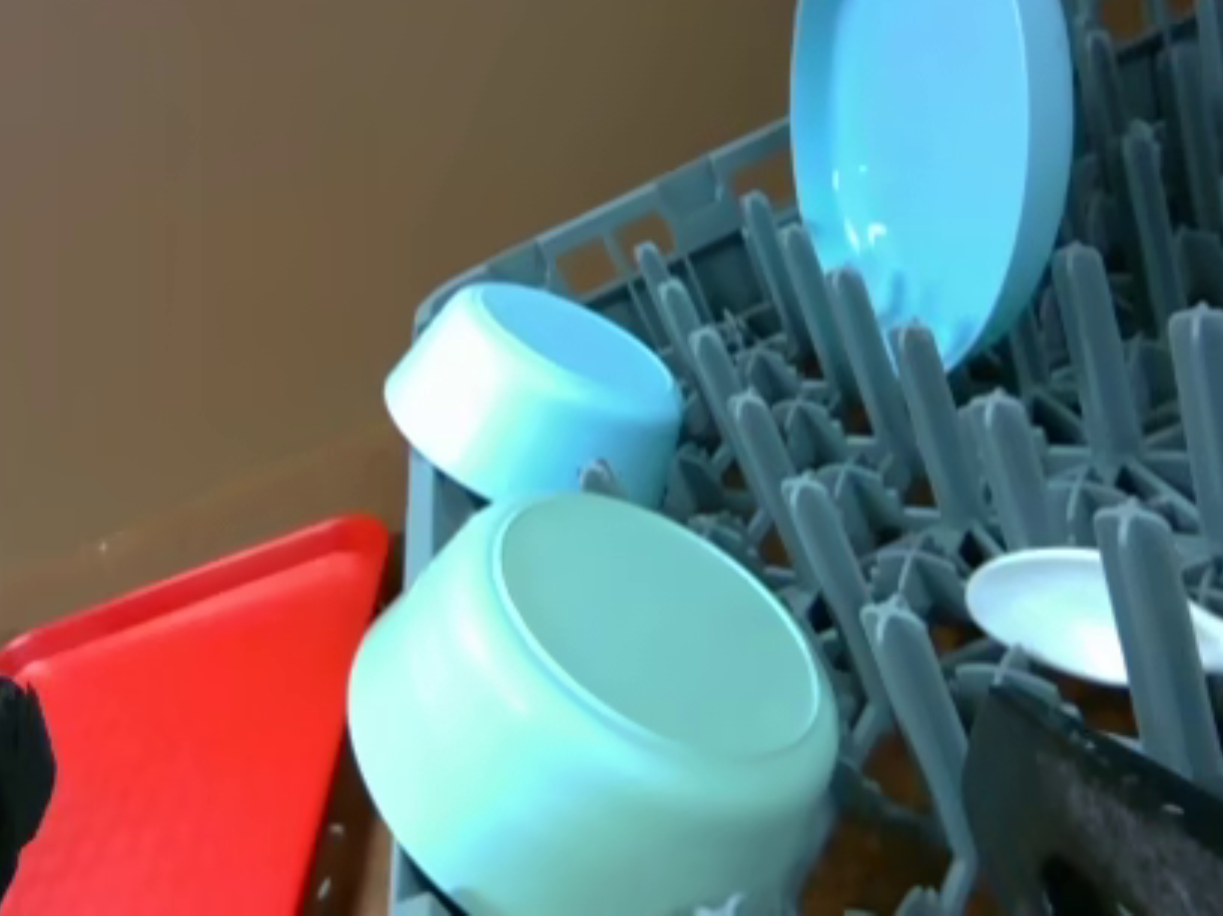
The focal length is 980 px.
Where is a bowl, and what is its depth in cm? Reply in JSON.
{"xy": [599, 725], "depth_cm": 18.9}
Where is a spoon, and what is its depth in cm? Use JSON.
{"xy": [1038, 590], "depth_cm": 25.2}
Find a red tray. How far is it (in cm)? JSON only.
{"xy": [190, 677], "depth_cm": 48.2}
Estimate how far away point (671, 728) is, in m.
0.193
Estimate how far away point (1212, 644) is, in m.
0.216
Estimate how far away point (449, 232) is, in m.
0.581
